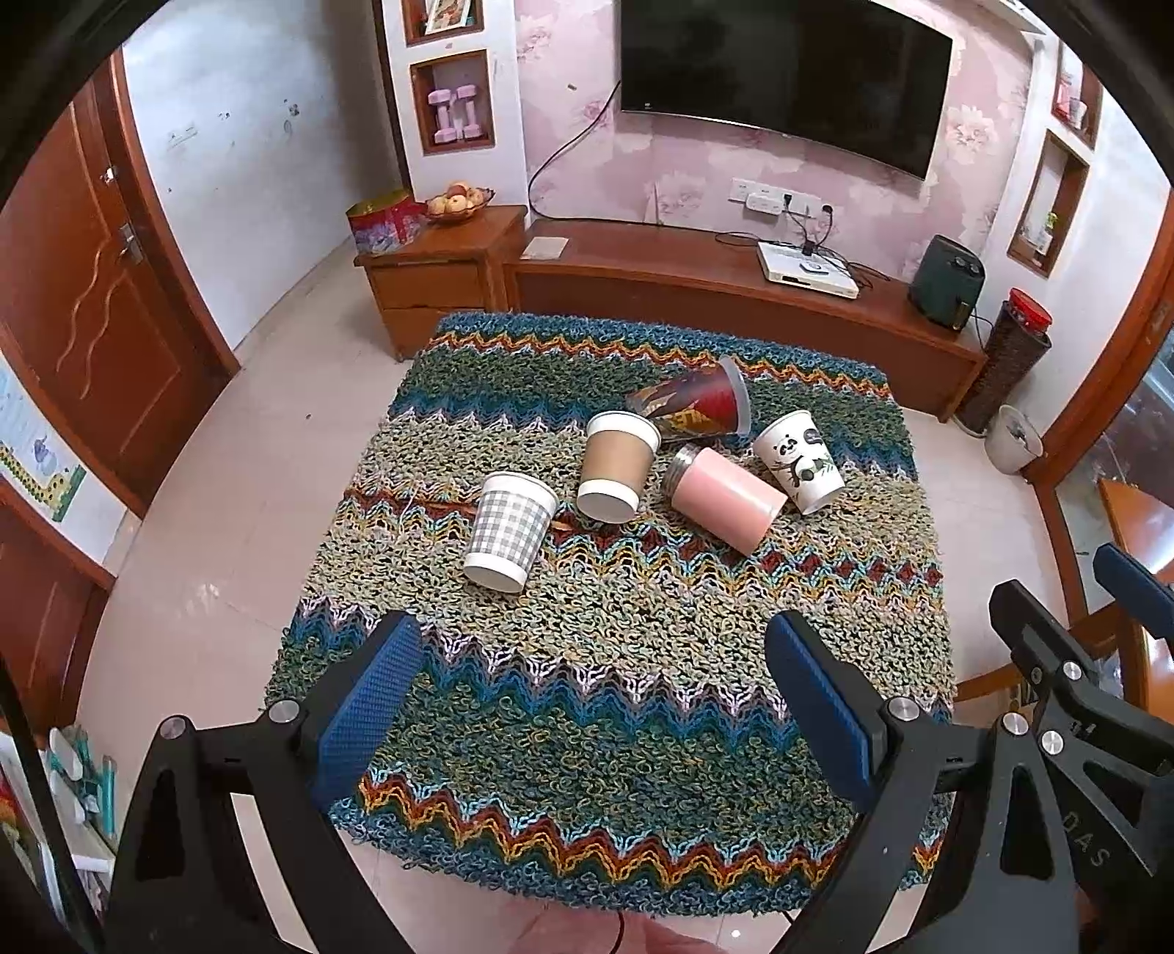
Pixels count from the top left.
Sweeping the panda cup at [798, 461] farther from the grey checked cup at [511, 530]: fingers go on which side of the panda cup at [798, 461], right or left, in the camera view?
=> left
Does a rightward nudge carry the panda cup at [798, 461] toward the centre or away from the centre of the image?
=> away from the centre
If x runs from the photo's left edge rightward, is the pink tumbler's x minus the grey checked cup at [511, 530]'s x positive?
=> yes
